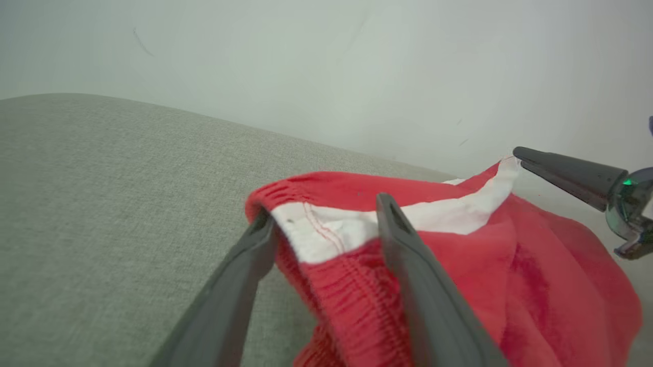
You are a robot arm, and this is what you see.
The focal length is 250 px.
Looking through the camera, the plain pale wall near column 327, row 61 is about 36.2 cm away.
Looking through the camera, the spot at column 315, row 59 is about 35.9 cm away.
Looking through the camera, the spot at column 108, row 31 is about 32.3 cm away.
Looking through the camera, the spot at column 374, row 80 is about 38.0 cm away.
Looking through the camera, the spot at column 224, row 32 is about 33.4 cm away.
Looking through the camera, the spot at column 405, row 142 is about 44.4 cm away.
